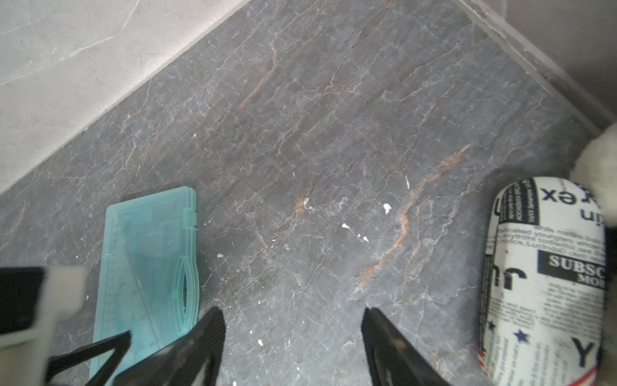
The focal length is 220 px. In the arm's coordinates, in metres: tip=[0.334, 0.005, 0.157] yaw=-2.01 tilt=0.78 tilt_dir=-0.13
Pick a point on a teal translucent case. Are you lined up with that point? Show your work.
Teal translucent case: at (148, 284)
Spot straight below the gripper: (337, 282)
Error right in the image ≈ -0.256 m
Error up in the image ≈ -0.012 m
Image right, in the arm's axes = (cos(yaw), sin(yaw)) = (cos(-2.01), sin(-2.01)) = (-0.425, -0.905)
Image up, in the arm's axes = (-sin(yaw), cos(yaw)) = (0.905, -0.425)
Move = error right × image right + error up × image up = -0.256 × (-0.425, -0.905) + (-0.012) × (0.905, -0.425) = (0.098, 0.237) m
Goal = tip + move = (0.334, 0.005) + (0.098, 0.237) = (0.432, 0.242) m
Length of the move = √(0.098² + 0.237²) = 0.256 m
Lined up (within 0.02 m)? 0.256 ≥ 0.02, so no
